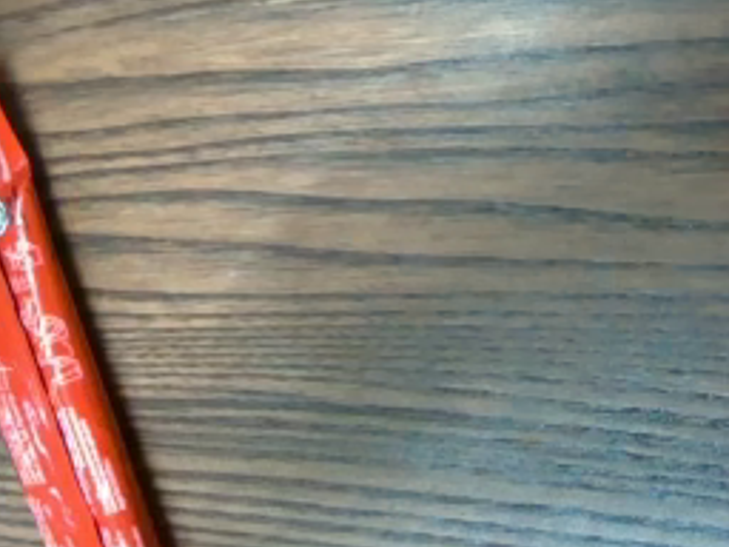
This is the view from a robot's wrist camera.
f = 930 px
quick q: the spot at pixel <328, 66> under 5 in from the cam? nope
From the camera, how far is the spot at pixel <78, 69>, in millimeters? 171 mm
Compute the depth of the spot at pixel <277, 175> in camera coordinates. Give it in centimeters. 16.3 cm
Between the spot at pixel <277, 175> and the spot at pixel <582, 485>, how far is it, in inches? 3.0 in
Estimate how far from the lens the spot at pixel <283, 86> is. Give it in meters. 0.158 m
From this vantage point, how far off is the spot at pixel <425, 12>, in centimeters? 14.7 cm
